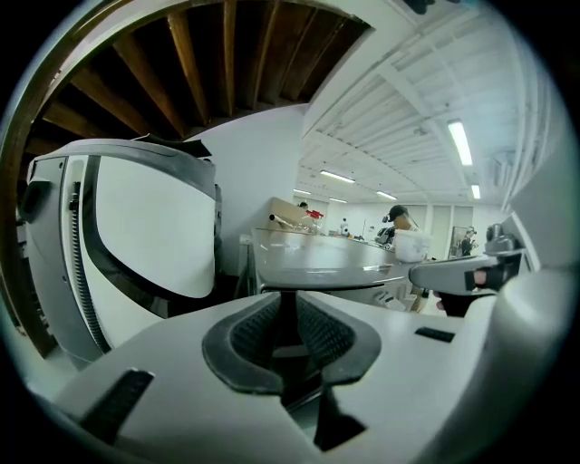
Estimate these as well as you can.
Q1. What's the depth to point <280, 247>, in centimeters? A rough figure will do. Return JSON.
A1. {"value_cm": 32}

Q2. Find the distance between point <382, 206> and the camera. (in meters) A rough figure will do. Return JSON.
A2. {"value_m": 5.32}

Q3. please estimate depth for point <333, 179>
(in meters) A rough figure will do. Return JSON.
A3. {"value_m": 4.70}

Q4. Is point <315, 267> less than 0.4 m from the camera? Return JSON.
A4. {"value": true}

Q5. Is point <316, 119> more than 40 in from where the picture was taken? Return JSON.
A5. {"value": true}

